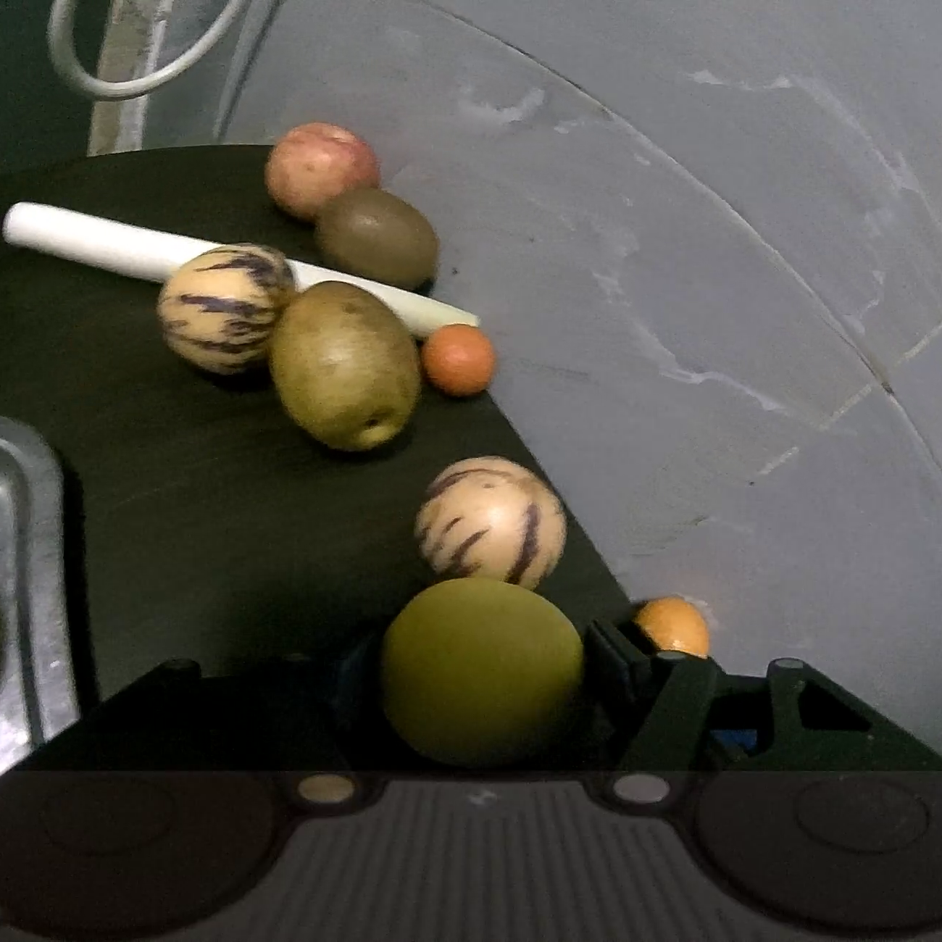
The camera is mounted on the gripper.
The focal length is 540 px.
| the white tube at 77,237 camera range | 16.4 cm |
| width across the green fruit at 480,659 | 4.8 cm |
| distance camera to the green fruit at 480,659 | 11.8 cm |
